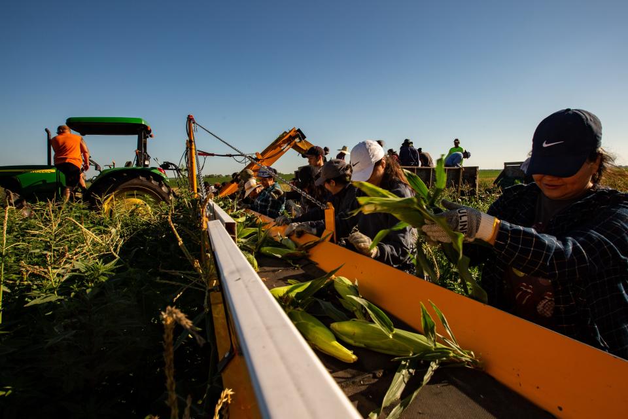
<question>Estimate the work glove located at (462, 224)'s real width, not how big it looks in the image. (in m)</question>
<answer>0.088 m</answer>
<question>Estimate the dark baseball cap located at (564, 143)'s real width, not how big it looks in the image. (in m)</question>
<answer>0.152 m</answer>
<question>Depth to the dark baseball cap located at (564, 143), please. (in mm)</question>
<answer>984 mm</answer>
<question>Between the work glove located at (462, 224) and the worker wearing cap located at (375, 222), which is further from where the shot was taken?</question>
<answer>the worker wearing cap</answer>
